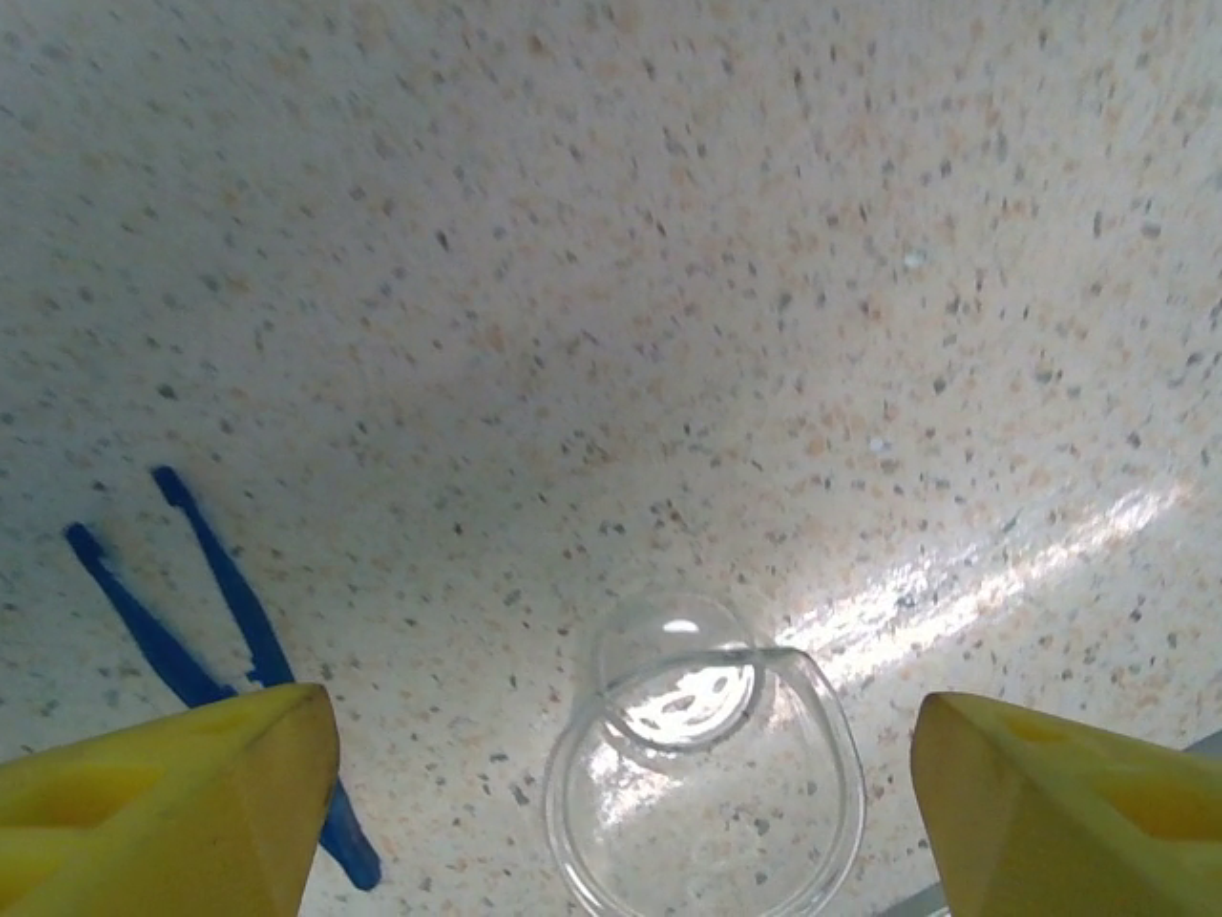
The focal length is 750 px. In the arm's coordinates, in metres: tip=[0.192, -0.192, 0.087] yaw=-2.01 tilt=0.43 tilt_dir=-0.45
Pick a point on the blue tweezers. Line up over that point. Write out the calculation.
Blue tweezers: pixel (172, 660)
Where the gripper would land: (621, 594)
Offset right in the picture ≈ -0.106 m
Offset up in the picture ≈ -0.015 m
Picture right, in the arm's axes = (cos(yaw), sin(yaw)) = (cos(-2.01), sin(-2.01)) = (-0.425, -0.905)
Picture up, in the arm's axes = (-sin(yaw), cos(yaw)) = (0.905, -0.425)
Move = offset right * picture right + offset up * picture up = -0.106 * (-0.425, -0.905) + (-0.015) * (0.905, -0.425) = (0.031, 0.102) m
New position = tip + move = (0.192, -0.192) + (0.031, 0.102) = (0.223, -0.090) m
Distance to move = sqrt(0.031^2 + 0.102^2) = 0.107 m
Lined up before the move (within 0.02 m)? 0.107 >= 0.02, so no
